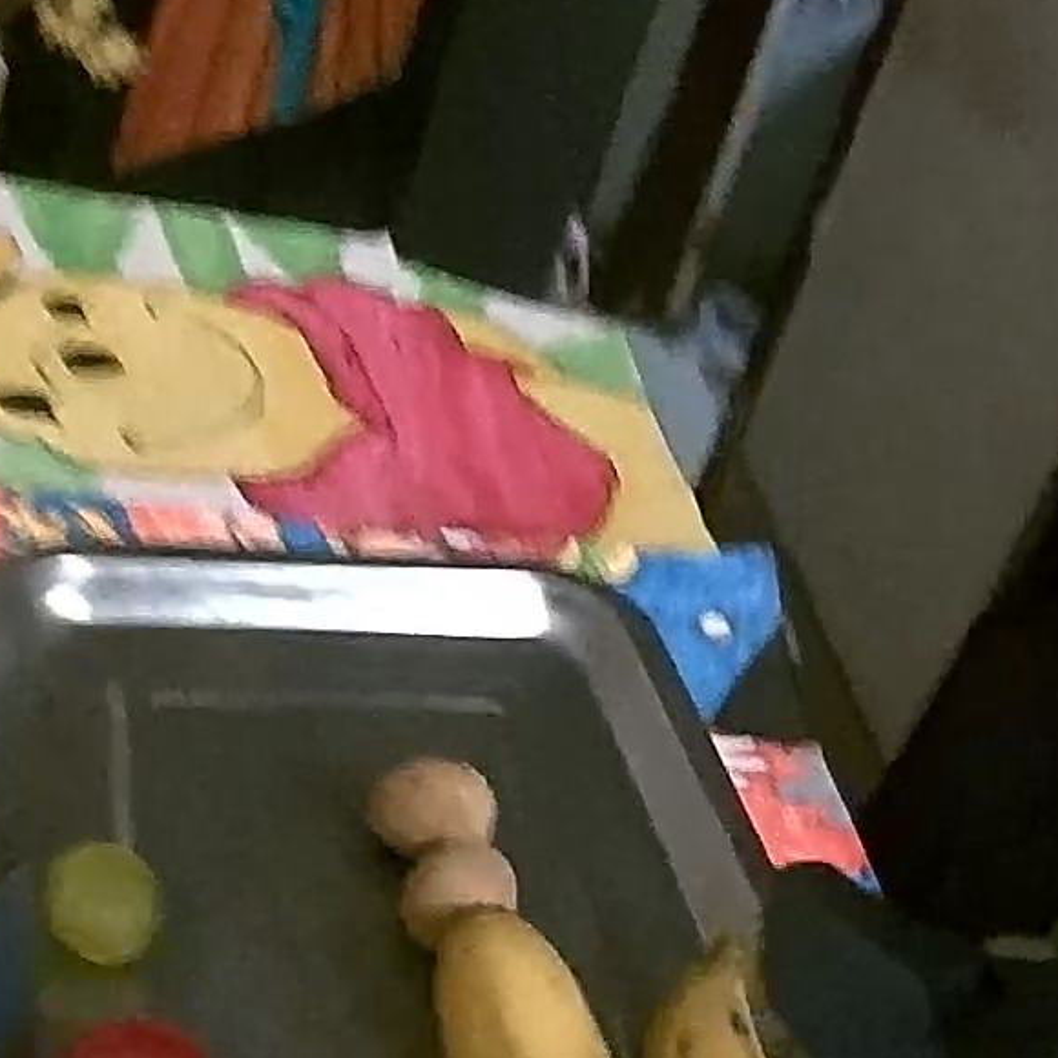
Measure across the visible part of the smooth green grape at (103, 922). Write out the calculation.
Actual size: about 2.9 cm
Edge pixels: (103, 841), (103, 973)
Apparent size = 973 - 841 = 132 px
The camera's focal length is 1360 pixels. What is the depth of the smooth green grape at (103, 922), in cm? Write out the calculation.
Distance = focal length * actual size / apparent size = 1360 * 2.9 / 132 = 29.9 cm
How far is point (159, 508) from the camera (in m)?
0.426
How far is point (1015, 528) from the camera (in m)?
1.168
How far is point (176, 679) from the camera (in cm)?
37.2
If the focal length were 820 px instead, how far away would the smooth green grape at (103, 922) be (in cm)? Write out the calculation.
Distance = focal length * actual size / apparent size = 820 * 2.9 / 132 = 18.0 cm
